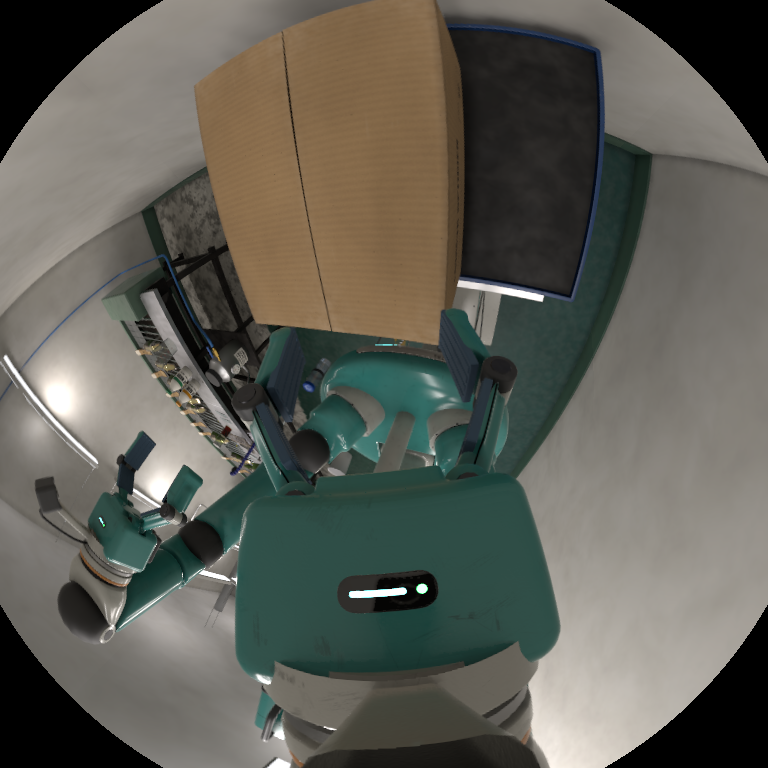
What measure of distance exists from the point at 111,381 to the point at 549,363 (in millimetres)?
3363

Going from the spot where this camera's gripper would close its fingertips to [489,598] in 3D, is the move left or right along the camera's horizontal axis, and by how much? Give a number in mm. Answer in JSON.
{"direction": "right", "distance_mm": 27}

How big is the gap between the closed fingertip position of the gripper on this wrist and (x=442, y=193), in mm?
153

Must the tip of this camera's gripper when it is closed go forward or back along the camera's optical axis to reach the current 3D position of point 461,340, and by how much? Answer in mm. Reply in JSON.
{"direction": "back", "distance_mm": 22}

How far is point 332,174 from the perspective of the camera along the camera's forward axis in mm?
187

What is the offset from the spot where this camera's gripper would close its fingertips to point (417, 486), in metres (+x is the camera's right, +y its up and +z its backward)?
(0.015, -0.044, 0.076)

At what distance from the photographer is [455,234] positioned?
0.261 m

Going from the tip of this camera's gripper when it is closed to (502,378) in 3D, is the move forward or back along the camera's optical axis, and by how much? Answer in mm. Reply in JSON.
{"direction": "back", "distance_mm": 41}

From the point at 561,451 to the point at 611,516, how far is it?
724 mm

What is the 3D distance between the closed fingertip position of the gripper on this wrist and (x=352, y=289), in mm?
166

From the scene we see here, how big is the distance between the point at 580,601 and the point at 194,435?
3.507 m

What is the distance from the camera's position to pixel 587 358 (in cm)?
118.4

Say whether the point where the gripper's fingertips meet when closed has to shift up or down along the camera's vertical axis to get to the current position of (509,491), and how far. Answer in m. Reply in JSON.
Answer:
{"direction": "down", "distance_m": 0.045}

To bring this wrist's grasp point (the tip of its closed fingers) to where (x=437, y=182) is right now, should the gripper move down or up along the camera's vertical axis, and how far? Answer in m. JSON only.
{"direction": "up", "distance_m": 0.144}

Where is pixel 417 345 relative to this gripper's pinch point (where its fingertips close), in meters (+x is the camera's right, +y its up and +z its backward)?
(0.221, 0.225, -1.550)

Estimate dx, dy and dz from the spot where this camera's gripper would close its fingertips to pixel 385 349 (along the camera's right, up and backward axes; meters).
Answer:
(0.010, 0.058, -0.467)

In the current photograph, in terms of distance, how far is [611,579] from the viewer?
50.1 cm

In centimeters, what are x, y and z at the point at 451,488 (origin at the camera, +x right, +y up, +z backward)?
(1.5, -2.3, -5.5)

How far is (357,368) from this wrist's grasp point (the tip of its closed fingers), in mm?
478

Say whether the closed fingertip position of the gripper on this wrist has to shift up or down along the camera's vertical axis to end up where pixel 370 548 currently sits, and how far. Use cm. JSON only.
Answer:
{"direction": "down", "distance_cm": 5.3}
